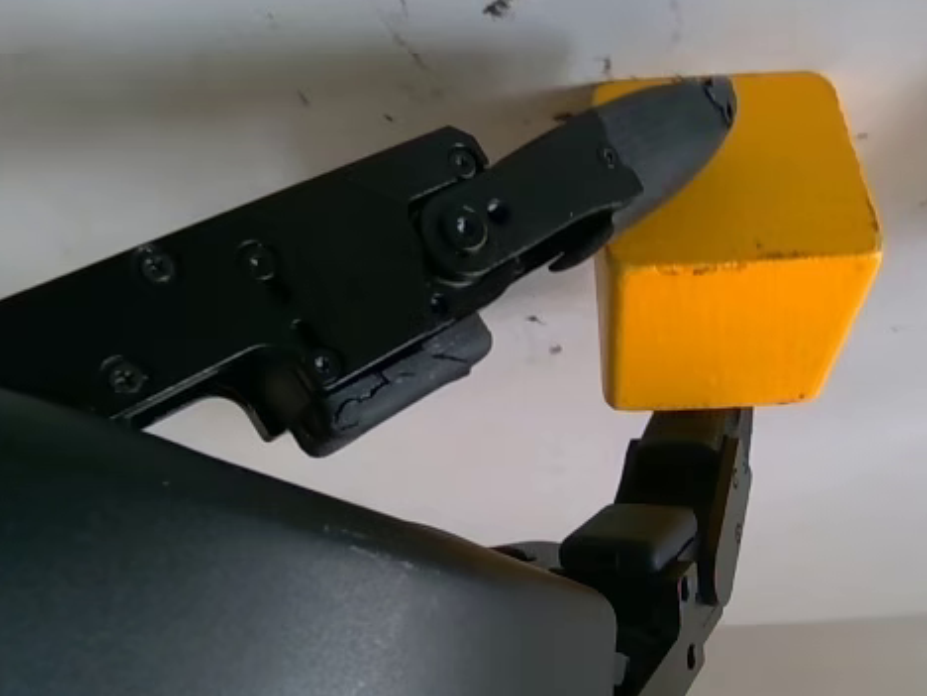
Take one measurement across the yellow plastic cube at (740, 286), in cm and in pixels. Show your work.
Actual span ≈ 6.4 cm
Edge pixels: (733, 75), (745, 406)
Span in the image = √((745 − 733)² + (406 − 75)²) = 331 px
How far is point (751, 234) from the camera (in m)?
0.129
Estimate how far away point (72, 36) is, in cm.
13.9
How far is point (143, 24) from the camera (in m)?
0.137
